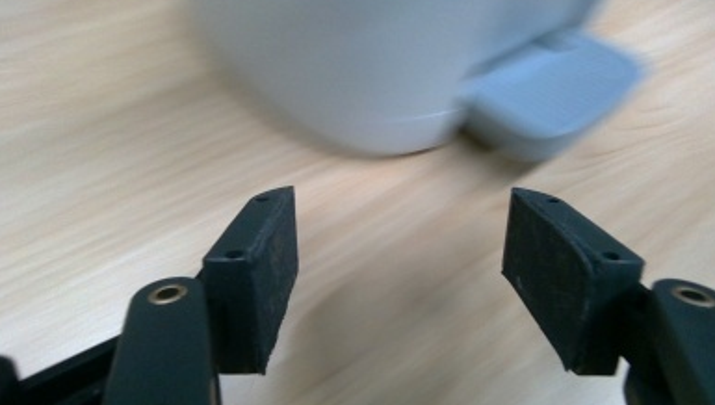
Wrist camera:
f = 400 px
Q1. What's the extra depth of point x=91, y=25 beyond the pedal at x=550, y=75?
a. 19.0 cm
b. 5.1 cm
c. 9.9 cm
A1. b. 5.1 cm

Q2. Depth estimate for point x=673, y=82, please.
a. 1.9 cm
b. 19.3 cm
c. 8.8 cm
d. 4.1 cm
A2. b. 19.3 cm

Q3. which is nearer, point x=233, y=156 or point x=67, y=279
a. point x=67, y=279
b. point x=233, y=156
A3. a. point x=67, y=279

Q4. The pedal at x=550, y=75 and point x=67, y=279: distance?
a. 8.0 cm
b. 17.1 cm
A4. b. 17.1 cm

Q5. Say the depth of point x=678, y=145.
a. 16.7 cm
b. 11.3 cm
A5. a. 16.7 cm

Q6. From where this photo was taken, how far away is point x=45, y=233?
a. 8.7 cm
b. 18.6 cm
c. 27.3 cm
d. 12.7 cm
A6. d. 12.7 cm

